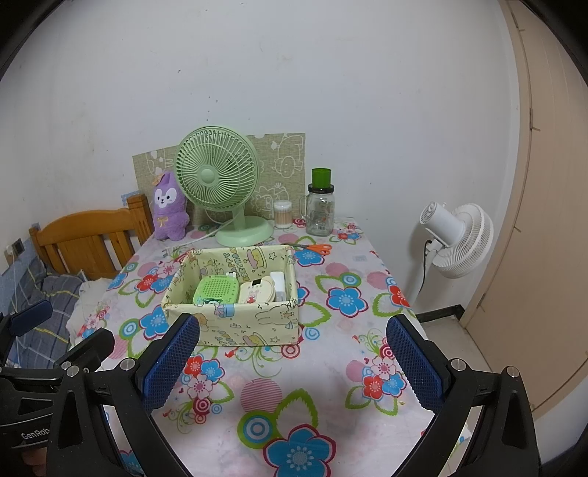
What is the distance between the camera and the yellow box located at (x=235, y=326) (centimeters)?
29.6
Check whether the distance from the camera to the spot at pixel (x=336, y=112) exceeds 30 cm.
Yep
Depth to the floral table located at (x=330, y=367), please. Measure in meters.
0.299
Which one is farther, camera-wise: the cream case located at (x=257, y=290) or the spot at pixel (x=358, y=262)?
spot at pixel (x=358, y=262)
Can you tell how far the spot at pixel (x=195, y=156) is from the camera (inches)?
17.2
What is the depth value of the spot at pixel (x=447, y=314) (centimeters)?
117.9
